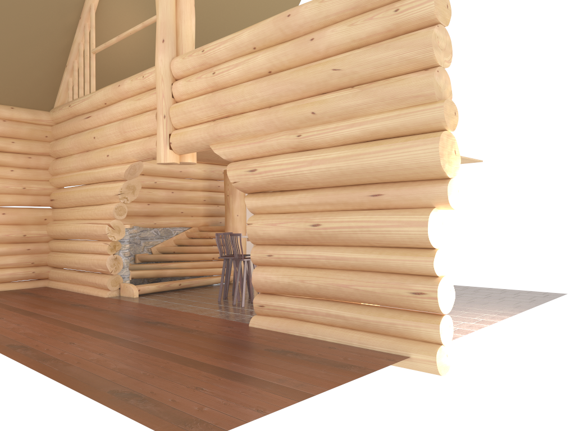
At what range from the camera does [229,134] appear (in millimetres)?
7715

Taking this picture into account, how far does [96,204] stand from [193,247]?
2658mm

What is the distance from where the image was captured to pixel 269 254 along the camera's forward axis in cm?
707

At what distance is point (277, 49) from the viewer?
7081mm

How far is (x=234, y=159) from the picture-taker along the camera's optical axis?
7.77 m

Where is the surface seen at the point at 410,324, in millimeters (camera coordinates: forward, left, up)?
(5527, -1368, -1206)

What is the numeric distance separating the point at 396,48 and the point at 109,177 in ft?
22.9

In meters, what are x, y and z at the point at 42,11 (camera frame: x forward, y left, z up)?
(11.01, 5.41, 4.51)

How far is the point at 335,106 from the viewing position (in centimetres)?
625

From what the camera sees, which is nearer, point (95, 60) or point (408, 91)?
point (408, 91)

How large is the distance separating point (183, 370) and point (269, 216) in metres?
2.73

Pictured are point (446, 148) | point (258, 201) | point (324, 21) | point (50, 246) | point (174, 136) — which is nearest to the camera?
point (446, 148)

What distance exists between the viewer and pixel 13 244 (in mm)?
11931

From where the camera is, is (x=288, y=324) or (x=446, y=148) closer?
(x=446, y=148)

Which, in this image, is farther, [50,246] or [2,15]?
[50,246]

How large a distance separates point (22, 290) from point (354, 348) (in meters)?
9.18

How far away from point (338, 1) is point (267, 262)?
362 cm

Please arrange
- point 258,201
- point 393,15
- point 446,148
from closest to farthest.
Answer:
point 446,148, point 393,15, point 258,201

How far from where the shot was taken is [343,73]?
20.4ft

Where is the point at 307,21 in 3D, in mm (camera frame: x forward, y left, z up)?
(6700, -268, 2610)

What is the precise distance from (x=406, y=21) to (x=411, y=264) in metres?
2.77

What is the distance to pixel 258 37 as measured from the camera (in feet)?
24.0

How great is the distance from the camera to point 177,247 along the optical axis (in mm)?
12692
